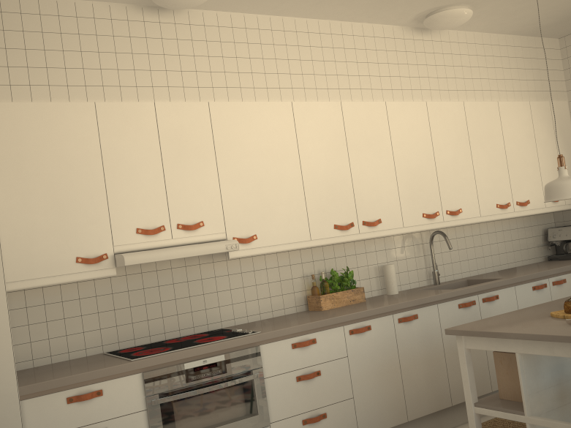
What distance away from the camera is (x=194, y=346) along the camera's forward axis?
347 cm

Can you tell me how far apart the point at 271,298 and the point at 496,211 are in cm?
202

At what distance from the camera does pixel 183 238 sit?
3.74m

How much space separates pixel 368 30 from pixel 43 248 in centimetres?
272

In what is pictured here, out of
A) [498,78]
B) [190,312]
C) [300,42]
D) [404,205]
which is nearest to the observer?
[190,312]

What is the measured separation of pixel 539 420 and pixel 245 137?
2272 millimetres

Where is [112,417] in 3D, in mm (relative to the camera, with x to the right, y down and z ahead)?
(-854, 1006, 3204)

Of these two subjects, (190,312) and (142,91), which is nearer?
(142,91)

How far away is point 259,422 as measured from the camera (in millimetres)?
3600

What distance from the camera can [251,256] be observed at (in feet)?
14.2

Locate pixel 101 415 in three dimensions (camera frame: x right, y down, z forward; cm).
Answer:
(-90, 99, 317)

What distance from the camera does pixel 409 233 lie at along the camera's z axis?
5089 millimetres

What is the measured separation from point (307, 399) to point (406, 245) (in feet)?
5.66

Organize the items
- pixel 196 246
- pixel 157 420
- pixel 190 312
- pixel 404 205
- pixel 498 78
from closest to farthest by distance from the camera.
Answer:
pixel 157 420 < pixel 196 246 < pixel 190 312 < pixel 404 205 < pixel 498 78

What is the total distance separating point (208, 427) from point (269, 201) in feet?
4.60

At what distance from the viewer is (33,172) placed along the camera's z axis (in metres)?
3.36

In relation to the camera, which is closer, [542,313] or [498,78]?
[542,313]

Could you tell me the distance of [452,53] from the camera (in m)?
5.09

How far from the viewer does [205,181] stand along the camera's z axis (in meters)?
3.85

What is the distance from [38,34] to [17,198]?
0.89 meters

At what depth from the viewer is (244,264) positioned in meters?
4.30

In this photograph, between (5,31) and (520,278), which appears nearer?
(5,31)

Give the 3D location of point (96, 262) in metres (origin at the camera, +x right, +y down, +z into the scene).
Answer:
(-1.01, 0.26, 3.45)
